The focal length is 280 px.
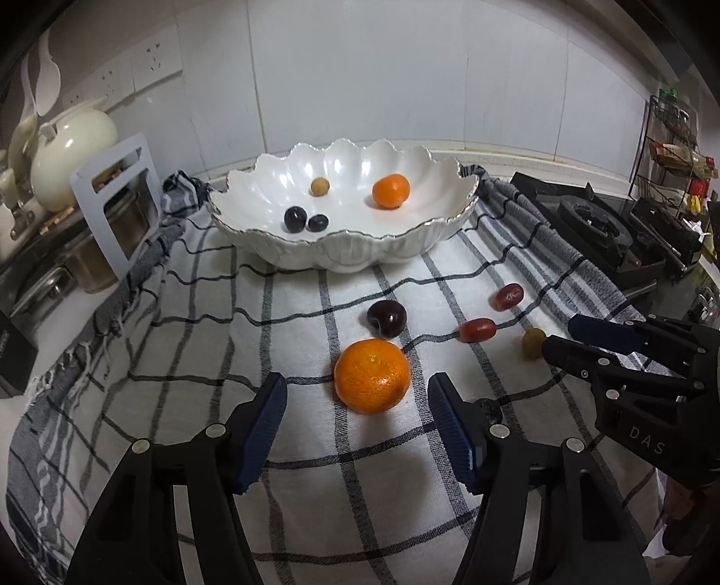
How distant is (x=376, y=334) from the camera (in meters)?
0.205

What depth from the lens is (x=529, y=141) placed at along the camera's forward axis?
0.409 metres

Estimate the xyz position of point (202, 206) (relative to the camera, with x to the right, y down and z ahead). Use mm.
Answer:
(-236, -151, 358)

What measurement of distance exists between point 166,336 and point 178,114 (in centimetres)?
34.2

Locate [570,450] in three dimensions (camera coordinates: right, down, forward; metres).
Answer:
(0.064, 0.043, 0.055)

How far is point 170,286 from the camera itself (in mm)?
247

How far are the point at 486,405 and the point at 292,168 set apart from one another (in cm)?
36.5

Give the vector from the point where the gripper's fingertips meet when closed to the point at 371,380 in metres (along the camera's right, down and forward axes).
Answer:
(0.008, 0.006, 0.016)

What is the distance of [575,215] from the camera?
243mm

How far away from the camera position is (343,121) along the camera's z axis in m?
0.359

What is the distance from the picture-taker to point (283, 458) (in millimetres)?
141

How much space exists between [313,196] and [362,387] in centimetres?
29.4

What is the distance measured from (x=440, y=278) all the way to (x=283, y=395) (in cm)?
18.3

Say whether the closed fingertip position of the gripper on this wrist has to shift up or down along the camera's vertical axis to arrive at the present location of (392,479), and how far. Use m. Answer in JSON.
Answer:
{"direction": "down", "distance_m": 0.063}

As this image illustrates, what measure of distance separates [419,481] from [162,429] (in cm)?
17.9

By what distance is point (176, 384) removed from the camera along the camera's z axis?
17.7cm

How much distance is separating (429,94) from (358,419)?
0.462m

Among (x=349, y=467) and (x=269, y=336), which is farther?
(x=269, y=336)

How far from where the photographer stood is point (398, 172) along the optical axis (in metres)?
0.358

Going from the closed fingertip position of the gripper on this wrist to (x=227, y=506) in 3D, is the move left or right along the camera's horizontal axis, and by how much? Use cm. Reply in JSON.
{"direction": "left", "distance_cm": 3.0}

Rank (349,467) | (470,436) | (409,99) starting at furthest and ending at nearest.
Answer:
(409,99) > (349,467) > (470,436)

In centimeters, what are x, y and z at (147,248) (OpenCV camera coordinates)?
(-26.6, -7.3, 27.3)

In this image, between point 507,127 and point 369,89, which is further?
point 507,127

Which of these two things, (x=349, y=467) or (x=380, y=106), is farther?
(x=380, y=106)

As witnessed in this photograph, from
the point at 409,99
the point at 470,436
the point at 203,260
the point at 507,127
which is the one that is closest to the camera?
the point at 470,436

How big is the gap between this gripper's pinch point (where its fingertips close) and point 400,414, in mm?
52

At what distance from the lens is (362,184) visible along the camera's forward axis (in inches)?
14.51
